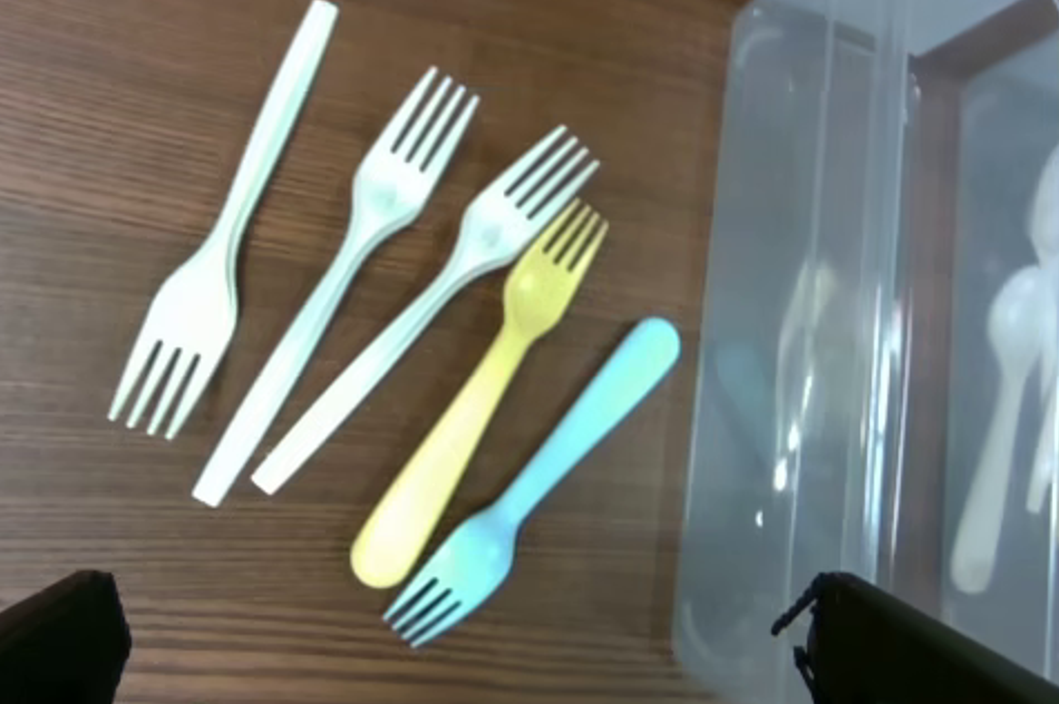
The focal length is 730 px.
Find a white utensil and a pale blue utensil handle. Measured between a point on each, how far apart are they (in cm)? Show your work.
White utensil: pixel (188, 326), depth ≈ 23.7 cm
Pale blue utensil handle: pixel (634, 370), depth ≈ 28.4 cm
Gap across the image ≈ 15.8 cm
Depth gap = 28.4 - 23.7 = 4.7 cm
Total distance = √(gap across the image² + depth gap²) = √(15.8² + 4.7²) = 16.5 cm
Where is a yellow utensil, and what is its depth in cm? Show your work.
Location: (549, 270)
Edges: (367, 585), (587, 205)
Size in the image = √((587 - 367)² + (585 - 205)²) = 439 px
Physical size ≈ 16.6 cm
Depth = focal length · physical size / size in the image = 730 · 16.6 / 439 = 27.6 cm
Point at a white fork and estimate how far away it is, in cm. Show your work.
Location: (529, 192)
Edges: (270, 453), (576, 147)
Size in the image = √((576 - 270)² + (453 - 147)²) = 433 px
Physical size ≈ 16.7 cm
Depth = focal length · physical size / size in the image = 730 · 16.7 / 433 = 28.2 cm
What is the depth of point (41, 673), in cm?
7.8
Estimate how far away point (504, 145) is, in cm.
28.4
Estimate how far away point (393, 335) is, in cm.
25.9
